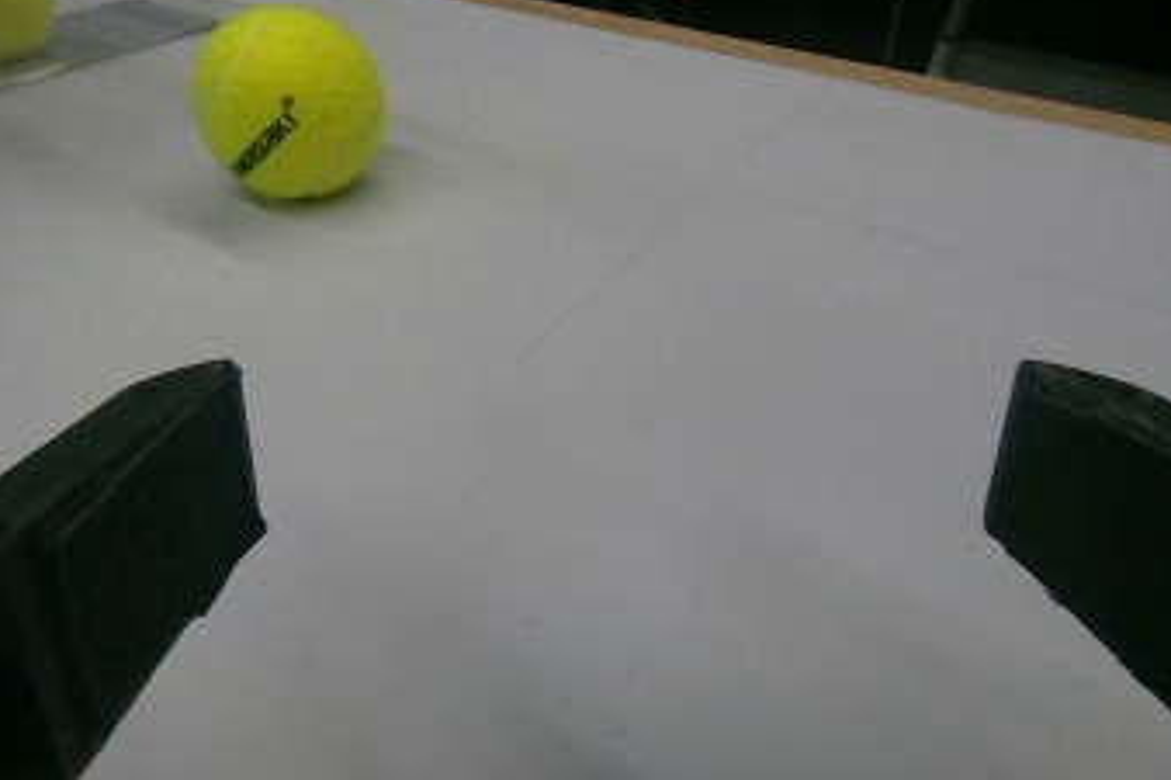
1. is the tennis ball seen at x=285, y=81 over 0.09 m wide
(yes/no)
No
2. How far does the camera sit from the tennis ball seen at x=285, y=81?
Approx. 24 cm
